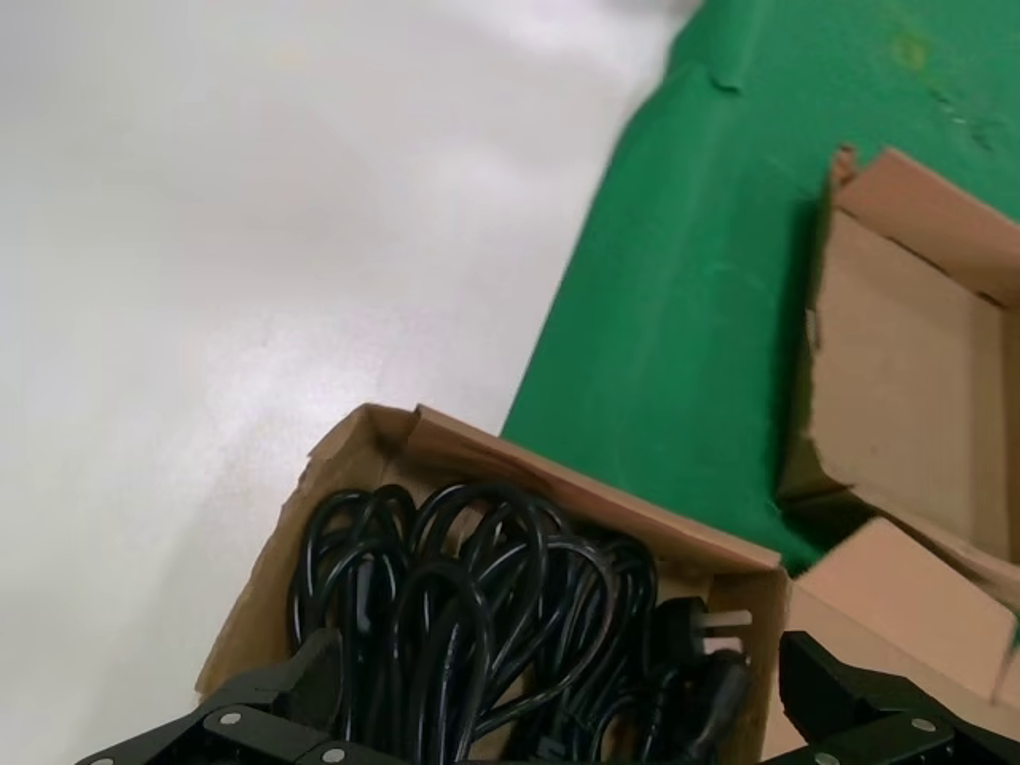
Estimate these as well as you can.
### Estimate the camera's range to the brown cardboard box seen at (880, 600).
11.9 inches

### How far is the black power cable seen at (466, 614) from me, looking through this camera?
9.1 inches

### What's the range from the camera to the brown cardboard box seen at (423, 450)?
10.8 inches

